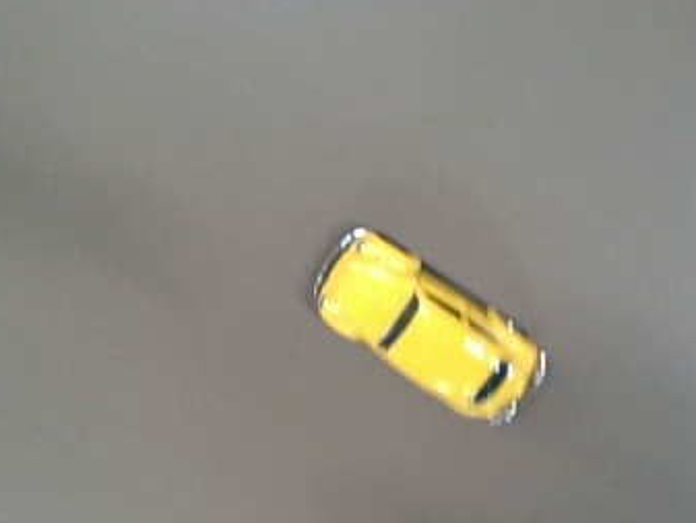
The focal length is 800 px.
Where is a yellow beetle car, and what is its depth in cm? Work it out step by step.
Pixel: (376, 294)
Opposite edges: (328, 261), (527, 394)
Size in the image = sqrt((527 - 328)^2 + (394 - 261)^2) = 239 px
Actual size: about 10.9 cm
Depth = focal length * actual size / size in the image = 800 * 10.9 / 239 = 36.5 cm
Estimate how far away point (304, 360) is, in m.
0.394
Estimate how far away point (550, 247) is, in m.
0.364
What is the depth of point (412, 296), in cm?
34.9
